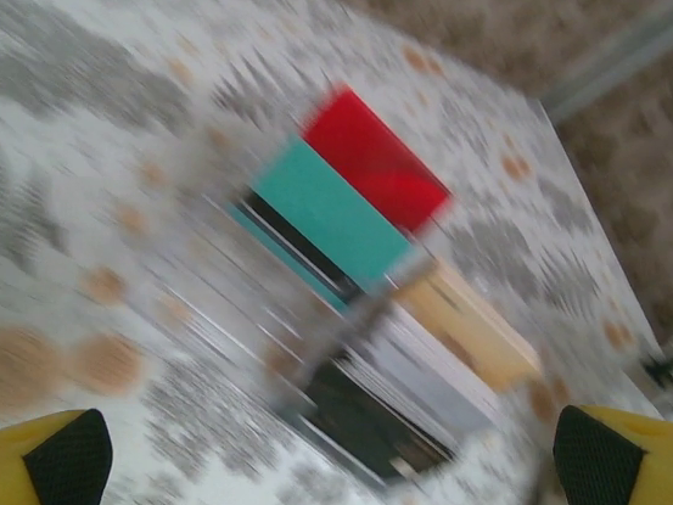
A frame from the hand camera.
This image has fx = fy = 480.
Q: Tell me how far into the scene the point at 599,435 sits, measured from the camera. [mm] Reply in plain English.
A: It's 80mm away.
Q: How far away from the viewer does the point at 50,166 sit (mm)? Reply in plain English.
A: It's about 246mm away.
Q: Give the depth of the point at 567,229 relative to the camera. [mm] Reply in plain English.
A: Looks like 642mm.
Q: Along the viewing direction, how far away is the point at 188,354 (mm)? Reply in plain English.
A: It's roughly 247mm from the lens.
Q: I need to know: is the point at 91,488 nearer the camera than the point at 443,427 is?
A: Yes.
